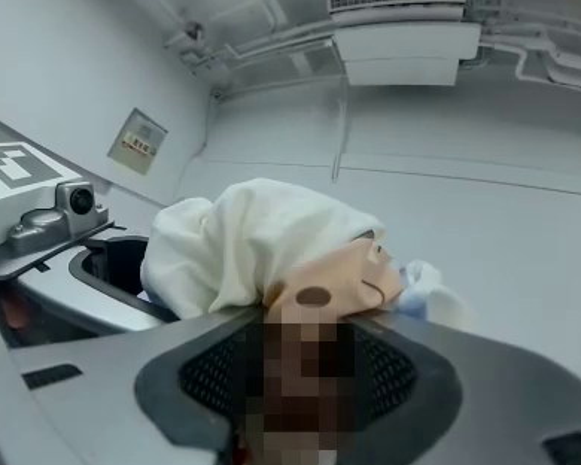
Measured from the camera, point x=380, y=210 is 148.3 centimetres away.
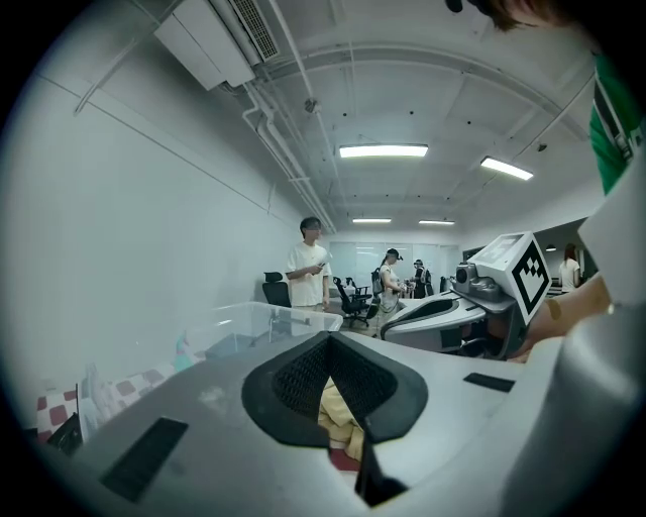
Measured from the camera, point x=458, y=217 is 482.0 centimetres away.
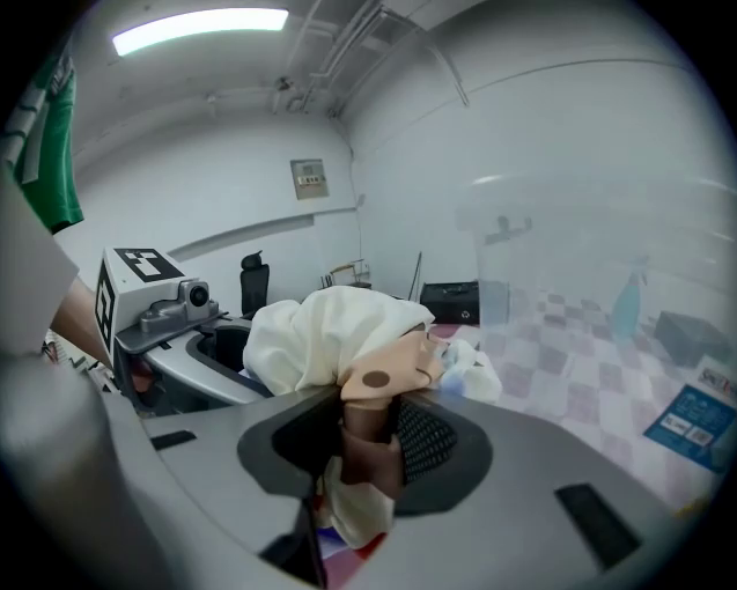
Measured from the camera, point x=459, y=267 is 159.0 centimetres away.
